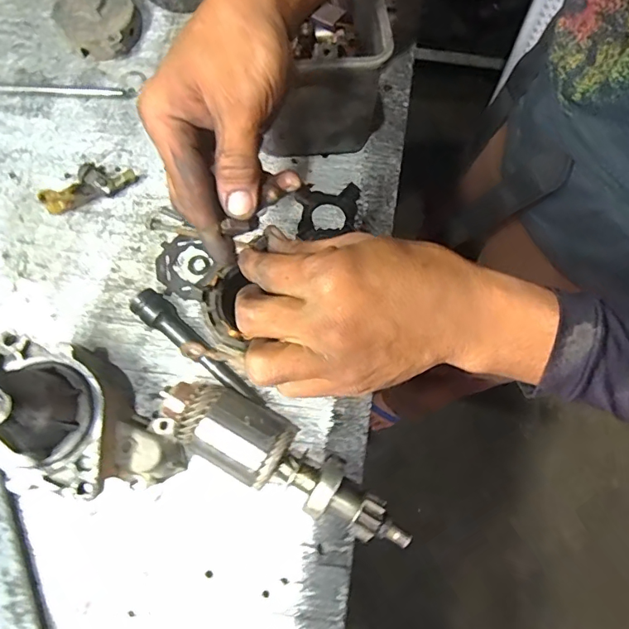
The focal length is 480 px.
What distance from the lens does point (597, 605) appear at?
1.13m

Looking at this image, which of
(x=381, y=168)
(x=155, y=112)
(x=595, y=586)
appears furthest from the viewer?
(x=595, y=586)

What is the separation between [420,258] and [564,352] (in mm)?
87

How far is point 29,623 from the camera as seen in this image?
311 mm

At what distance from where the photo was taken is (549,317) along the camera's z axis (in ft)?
0.79

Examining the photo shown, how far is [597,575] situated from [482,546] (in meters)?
0.28

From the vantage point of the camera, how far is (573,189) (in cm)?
39.6

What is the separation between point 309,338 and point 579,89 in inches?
9.80

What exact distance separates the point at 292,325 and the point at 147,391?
18.3cm

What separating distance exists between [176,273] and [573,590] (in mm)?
1232

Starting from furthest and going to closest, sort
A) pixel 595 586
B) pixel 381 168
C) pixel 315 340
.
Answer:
pixel 595 586 → pixel 381 168 → pixel 315 340

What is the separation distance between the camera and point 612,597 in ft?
3.75

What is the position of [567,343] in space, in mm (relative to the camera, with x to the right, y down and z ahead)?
(127, 14, 240)

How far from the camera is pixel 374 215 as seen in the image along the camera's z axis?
1.359ft

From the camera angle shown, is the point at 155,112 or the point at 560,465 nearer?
the point at 155,112

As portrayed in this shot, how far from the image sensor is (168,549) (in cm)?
33.7

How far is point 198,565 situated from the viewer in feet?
1.09

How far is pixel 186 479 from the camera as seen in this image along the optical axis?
0.35 m

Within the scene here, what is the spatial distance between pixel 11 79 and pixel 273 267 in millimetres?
378

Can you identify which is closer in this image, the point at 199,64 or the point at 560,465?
the point at 199,64

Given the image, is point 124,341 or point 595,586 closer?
point 124,341

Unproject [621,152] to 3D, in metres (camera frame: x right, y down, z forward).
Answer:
(0.206, -0.109, 0.320)

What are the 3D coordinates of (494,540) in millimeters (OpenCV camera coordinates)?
(435, 546, 1152)
